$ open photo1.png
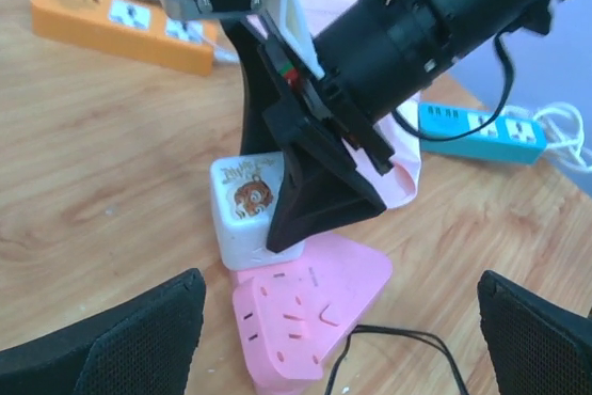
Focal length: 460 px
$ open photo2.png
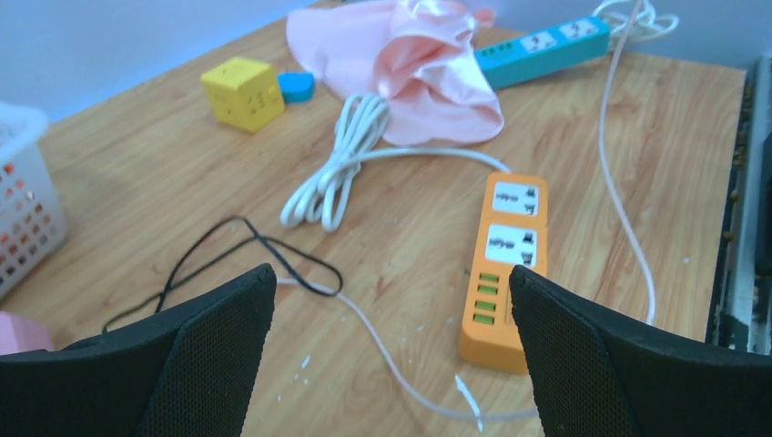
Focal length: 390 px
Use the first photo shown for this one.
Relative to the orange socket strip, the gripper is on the right.
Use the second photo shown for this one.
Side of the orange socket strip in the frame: right.
